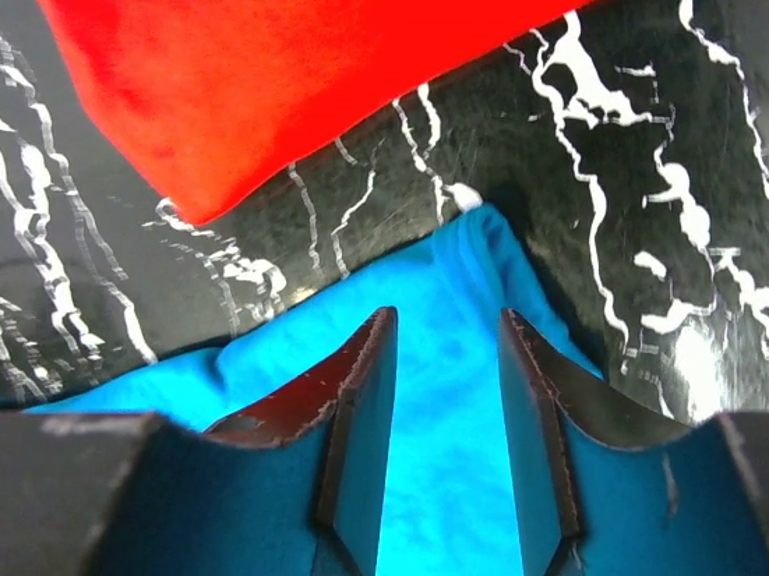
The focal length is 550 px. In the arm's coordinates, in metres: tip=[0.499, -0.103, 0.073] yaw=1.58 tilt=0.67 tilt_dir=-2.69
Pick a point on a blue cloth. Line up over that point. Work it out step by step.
Blue cloth: pixel (447, 262)
Going straight down, the gripper lands at: (488, 269)
Gap right in the picture ≈ -0.015 m
Gap up in the picture ≈ 0.000 m
Picture right, in the arm's axes = (cos(yaw), sin(yaw)) = (cos(1.58), sin(1.58)) = (-0.009, 1.000)
Picture up, in the arm's axes = (-sin(yaw), cos(yaw)) = (-1.000, -0.009)
Move = gap right * picture right + gap up * picture up = -0.015 * (-0.009, 1.000) + 0.000 * (-1.000, -0.009) = (0.000, -0.015) m
New position = tip + move = (0.499, -0.103) + (0.000, -0.015) = (0.499, -0.118) m
Length of the move = sqrt(0.000^2 + (-0.015)^2) = 0.015 m
Lined up to begin with (within 0.02 m)? 0.015 < 0.02, so yes
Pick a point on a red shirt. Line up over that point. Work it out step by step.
Red shirt: pixel (321, 18)
Going straight down, the gripper lands at: (488, 269)
Gap right in the picture ≈ -0.047 m
Gap up in the picture ≈ 0.080 m
Picture right, in the arm's axes = (cos(yaw), sin(yaw)) = (cos(1.58), sin(1.58)) = (-0.009, 1.000)
Picture up, in the arm's axes = (-sin(yaw), cos(yaw)) = (-1.000, -0.009)
Move = gap right * picture right + gap up * picture up = -0.047 * (-0.009, 1.000) + 0.080 * (-1.000, -0.009) = (-0.080, -0.048) m
New position = tip + move = (0.499, -0.103) + (-0.080, -0.048) = (0.419, -0.151) m
Length of the move = sqrt((-0.080)^2 + (-0.048)^2) = 0.093 m
Lined up to begin with (within 0.02 m)? 0.093 >= 0.02, so no
